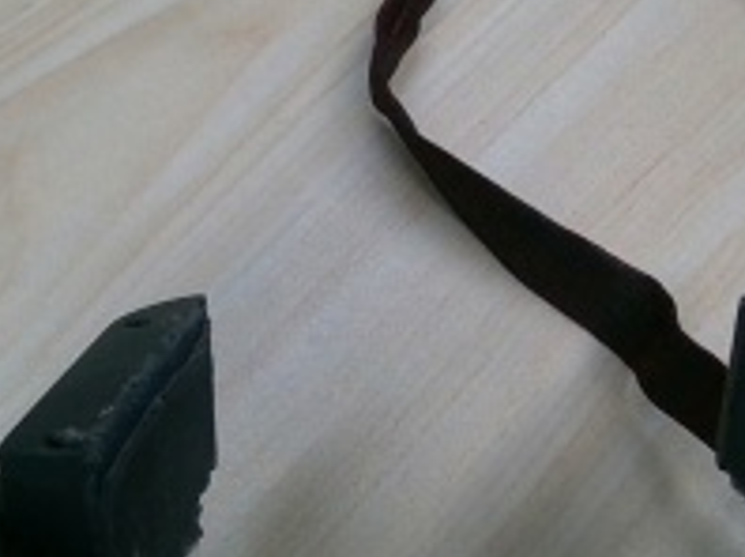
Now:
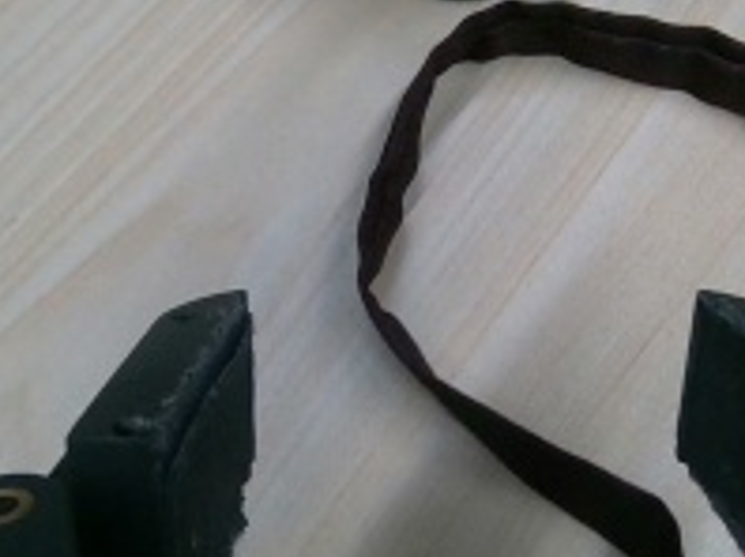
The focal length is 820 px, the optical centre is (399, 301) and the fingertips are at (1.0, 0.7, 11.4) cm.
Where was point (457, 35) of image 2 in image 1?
out of view
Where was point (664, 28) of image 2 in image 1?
out of view
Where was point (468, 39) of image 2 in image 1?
out of view
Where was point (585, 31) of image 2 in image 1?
out of view
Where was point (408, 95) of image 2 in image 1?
out of view
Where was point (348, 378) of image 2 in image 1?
[351, 168]
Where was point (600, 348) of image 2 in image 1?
[604, 168]
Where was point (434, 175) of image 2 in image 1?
[453, 5]
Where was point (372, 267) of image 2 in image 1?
[385, 70]
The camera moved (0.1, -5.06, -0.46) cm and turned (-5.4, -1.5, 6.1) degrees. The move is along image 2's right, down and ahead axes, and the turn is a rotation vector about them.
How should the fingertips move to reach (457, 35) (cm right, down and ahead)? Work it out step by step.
Same point in image 1: out of view, so can't triangulate
Estimated depth ≈ 16.2 cm
Right of the camera = (x - centre x) * depth / focal length = (457 - 399) * 16.2 / 820 = 1.1 cm
Down from the camera = (y - centre y) * depth / focal length = (35 - 301) * 16.2 / 820 = -5.3 cm
From the fingertips = (right, down, depth) - fingertips = (1.1, -5.3, 16.2) - (1.0, 0.7, 11.4) = (0.1, -6.0, 4.8) cm
Is that point where the fingertips would close? no
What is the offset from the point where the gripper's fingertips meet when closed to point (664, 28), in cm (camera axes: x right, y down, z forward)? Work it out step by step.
Same point in image 1: out of view, so can't triangulate
Estimated depth ≈ 15.8 cm
Right of the camera = (x - centre x) * depth / focal length = (664 - 399) * 15.8 / 820 = 5.1 cm
Down from the camera = (y - centre y) * depth / focal length = (28 - 301) * 15.8 / 820 = -5.3 cm
From the fingertips = (right, down, depth) - fingertips = (5.1, -5.3, 15.8) - (1.0, 0.7, 11.4) = (4.1, -6.0, 4.4) cm
Is that point where the fingertips would close? no
